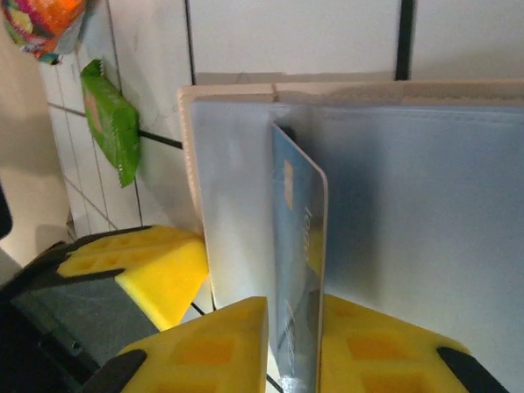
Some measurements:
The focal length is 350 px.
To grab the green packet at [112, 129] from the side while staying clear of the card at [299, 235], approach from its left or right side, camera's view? Left
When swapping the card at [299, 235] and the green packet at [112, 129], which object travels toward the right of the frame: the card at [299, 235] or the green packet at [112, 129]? The green packet
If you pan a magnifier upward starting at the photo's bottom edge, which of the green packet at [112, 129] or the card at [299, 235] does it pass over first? The card
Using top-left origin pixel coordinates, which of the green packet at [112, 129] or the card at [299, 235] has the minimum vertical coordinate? The green packet
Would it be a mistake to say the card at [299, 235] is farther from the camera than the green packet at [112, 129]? Yes
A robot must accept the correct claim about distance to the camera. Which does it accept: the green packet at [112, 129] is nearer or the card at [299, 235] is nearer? The card is nearer
